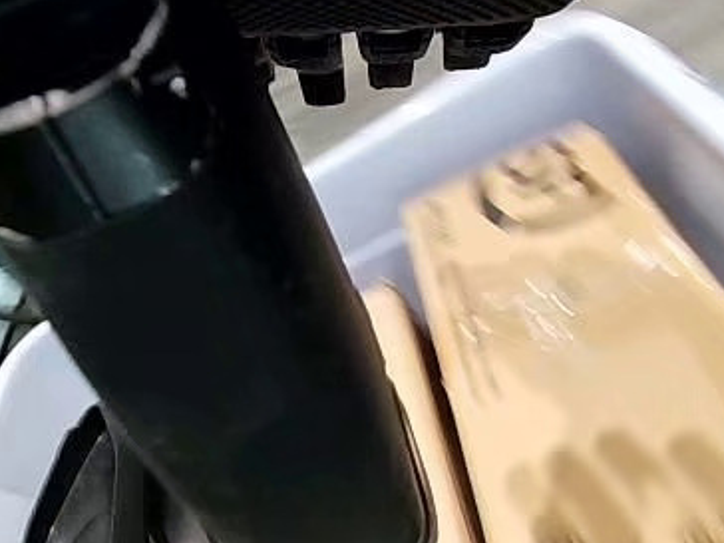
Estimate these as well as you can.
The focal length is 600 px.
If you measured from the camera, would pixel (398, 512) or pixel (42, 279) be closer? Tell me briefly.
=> Between pixel (398, 512) and pixel (42, 279), the one closer to the camera is pixel (42, 279).
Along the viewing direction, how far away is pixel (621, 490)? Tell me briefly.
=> Pixel (621, 490) is at a depth of 26.6 cm.
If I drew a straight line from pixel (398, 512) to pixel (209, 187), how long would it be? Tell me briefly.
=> The 3D distance between pixel (398, 512) and pixel (209, 187) comes to 5.6 cm.
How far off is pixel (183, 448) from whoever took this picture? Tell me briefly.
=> From the viewpoint of this photo, pixel (183, 448) is 7.0 cm away.
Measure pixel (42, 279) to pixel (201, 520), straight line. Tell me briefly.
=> Pixel (201, 520) lies at a distance from pixel (42, 279) of about 4.0 cm.
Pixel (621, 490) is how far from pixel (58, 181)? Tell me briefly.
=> Between pixel (58, 181) and pixel (621, 490), the distance is 27.2 cm.
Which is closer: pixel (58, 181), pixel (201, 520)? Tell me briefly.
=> Comparing pixel (58, 181) with pixel (201, 520), the nearer to the camera is pixel (58, 181).
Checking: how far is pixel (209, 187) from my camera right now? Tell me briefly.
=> Seen from the camera, pixel (209, 187) lies at a depth of 5.8 cm.
